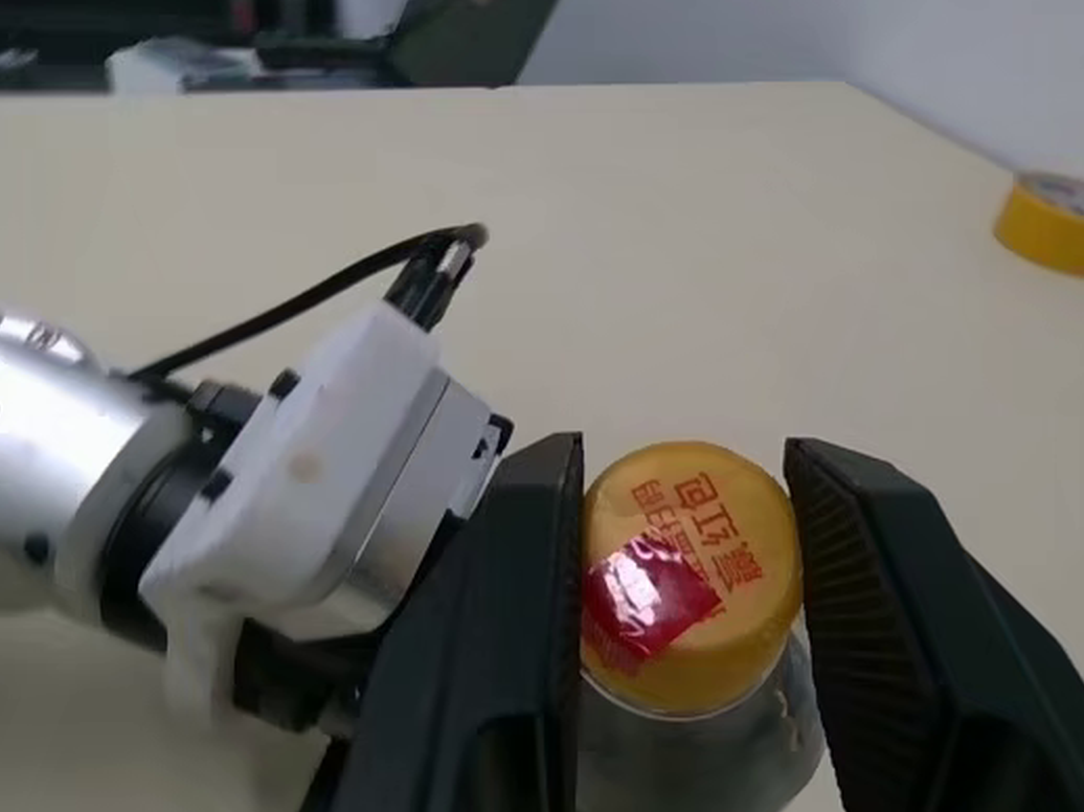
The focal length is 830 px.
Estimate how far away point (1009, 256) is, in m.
0.529
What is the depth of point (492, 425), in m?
0.154
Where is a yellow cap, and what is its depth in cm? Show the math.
Pixel: (706, 635)
Endpoints: (690, 712), (694, 442)
Span in the image = √((694 − 690)² + (712 − 442)²) = 270 px
True span ≈ 3.0 cm
Depth = focal length × true span ÷ span in the image = 830 × 3.0 ÷ 270 = 9.2 cm
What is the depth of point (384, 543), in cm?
12.8
